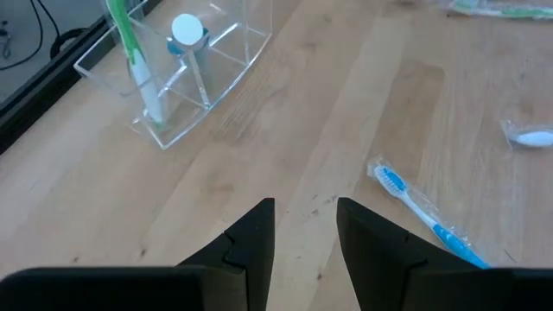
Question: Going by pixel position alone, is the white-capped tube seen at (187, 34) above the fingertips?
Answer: Yes.

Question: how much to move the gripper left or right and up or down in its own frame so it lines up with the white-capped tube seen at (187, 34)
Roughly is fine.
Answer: Left 0.08 meters, up 0.07 meters.

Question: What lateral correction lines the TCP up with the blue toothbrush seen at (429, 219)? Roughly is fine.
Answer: Right 0.11 meters.

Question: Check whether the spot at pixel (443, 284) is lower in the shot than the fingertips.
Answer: Yes.

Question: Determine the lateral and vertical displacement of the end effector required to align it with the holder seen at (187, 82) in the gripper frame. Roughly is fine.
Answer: Left 0.11 meters, up 0.03 meters.

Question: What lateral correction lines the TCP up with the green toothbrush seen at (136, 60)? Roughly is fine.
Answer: Left 0.12 meters.

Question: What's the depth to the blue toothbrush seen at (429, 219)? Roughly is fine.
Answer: Approximately 0.23 meters.

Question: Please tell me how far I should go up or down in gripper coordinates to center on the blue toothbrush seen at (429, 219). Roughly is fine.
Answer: Down 0.07 meters.

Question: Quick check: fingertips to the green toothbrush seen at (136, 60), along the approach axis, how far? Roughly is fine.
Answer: Approximately 0.14 meters.

